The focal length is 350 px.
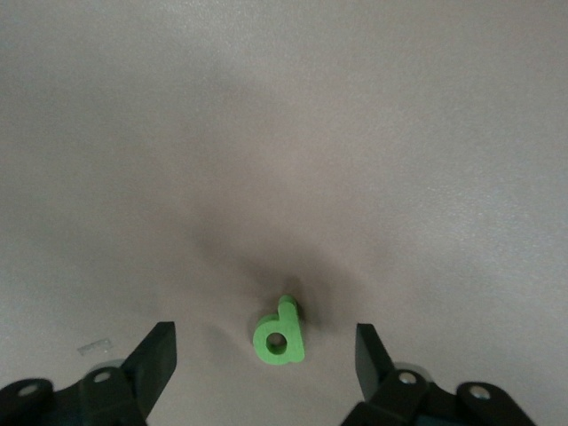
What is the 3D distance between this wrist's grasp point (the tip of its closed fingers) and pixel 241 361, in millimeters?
23

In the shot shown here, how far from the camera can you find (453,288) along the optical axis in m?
0.163

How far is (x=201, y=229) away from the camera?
16.6 centimetres

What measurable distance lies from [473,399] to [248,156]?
0.403 ft

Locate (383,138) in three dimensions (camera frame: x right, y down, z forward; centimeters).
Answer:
(4.3, -3.5, 15.3)

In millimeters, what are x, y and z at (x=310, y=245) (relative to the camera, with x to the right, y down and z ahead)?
(11, 14, 164)

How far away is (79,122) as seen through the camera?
16.0cm

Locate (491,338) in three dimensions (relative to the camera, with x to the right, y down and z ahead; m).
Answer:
(0.100, 0.060, 0.167)

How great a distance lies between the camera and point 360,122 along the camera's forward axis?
0.499 feet

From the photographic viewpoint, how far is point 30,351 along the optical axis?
18.6cm

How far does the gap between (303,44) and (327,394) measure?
17.0cm

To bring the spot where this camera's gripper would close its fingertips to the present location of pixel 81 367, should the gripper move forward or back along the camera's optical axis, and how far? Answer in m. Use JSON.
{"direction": "forward", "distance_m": 0.022}

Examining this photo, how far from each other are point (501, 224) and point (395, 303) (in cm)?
6.1

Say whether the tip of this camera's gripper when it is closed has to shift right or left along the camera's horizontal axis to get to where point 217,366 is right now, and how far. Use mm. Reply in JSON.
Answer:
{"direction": "left", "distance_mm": 26}

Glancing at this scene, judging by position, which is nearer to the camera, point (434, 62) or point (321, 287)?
point (434, 62)

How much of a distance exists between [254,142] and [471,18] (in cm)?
10.5

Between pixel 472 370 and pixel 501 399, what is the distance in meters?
0.084

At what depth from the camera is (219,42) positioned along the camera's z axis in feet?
0.491

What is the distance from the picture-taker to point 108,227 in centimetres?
16.9

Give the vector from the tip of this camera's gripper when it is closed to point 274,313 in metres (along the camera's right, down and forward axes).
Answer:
(0.004, -0.014, 0.007)

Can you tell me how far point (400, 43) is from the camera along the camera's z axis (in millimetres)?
145

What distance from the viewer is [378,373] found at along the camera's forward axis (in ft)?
0.381

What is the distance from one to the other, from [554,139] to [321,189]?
10.3 centimetres
